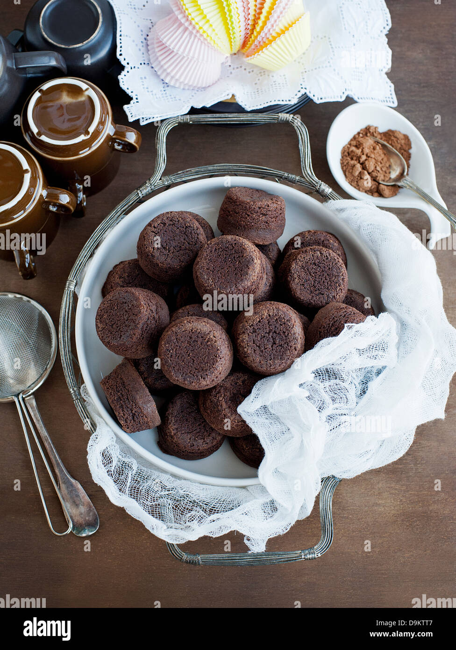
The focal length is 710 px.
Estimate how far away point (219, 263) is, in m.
0.464
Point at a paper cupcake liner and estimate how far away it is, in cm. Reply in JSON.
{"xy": [183, 65], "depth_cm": 53.6}
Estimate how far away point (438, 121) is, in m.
0.601
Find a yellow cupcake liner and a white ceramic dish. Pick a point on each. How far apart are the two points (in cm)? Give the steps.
Yellow cupcake liner: pixel (284, 46), depth ≈ 53.2 cm
White ceramic dish: pixel (127, 249), depth ≈ 52.6 cm
Offset across the image ≈ 19.3 cm
Depth offset = 53.2 - 52.6 = 0.6 cm
Distance = sqrt(offset across the image^2 + depth offset^2) = sqrt(19.3^2 + 0.6^2) = 19.3 cm
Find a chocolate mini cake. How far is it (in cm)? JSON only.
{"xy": [268, 338], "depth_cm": 45.6}
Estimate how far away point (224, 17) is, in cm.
51.4
